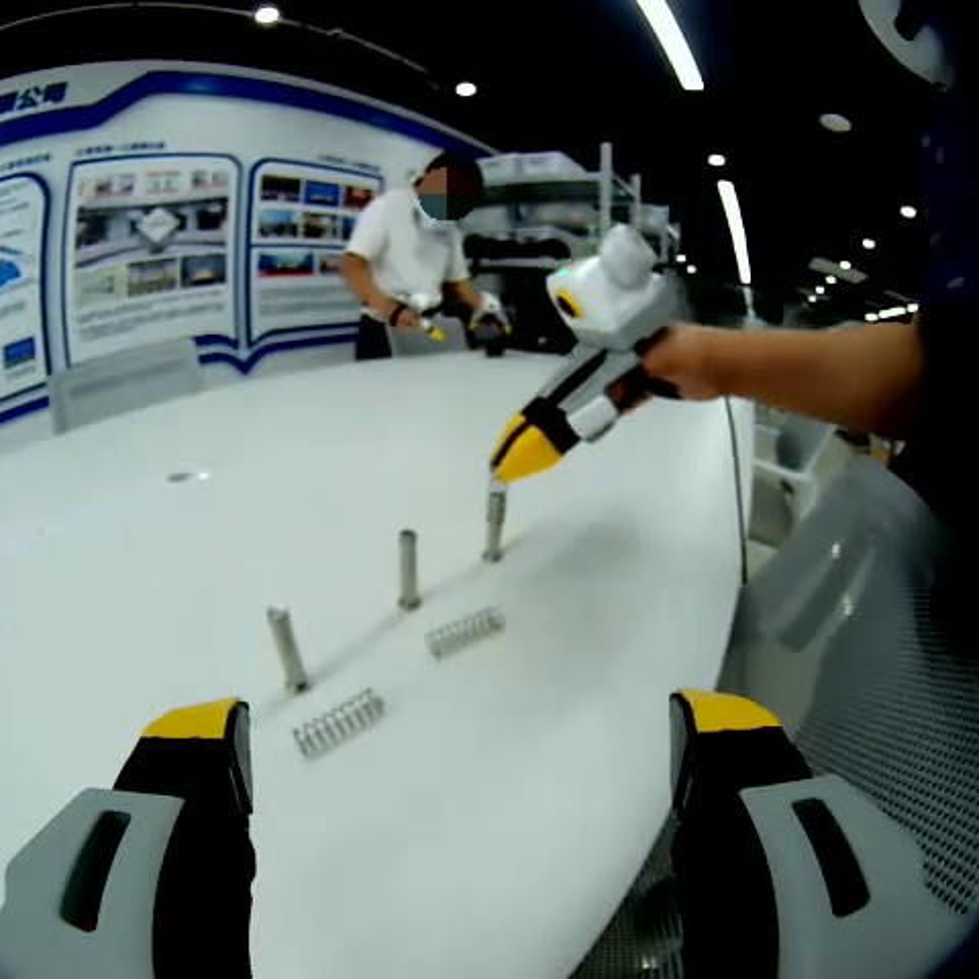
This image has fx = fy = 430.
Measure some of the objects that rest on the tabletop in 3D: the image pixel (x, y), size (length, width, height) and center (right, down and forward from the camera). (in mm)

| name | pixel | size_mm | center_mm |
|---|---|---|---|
| metal cylindrical peg | [296, 680] | [11, 6, 59] | [-106, 90, 203] |

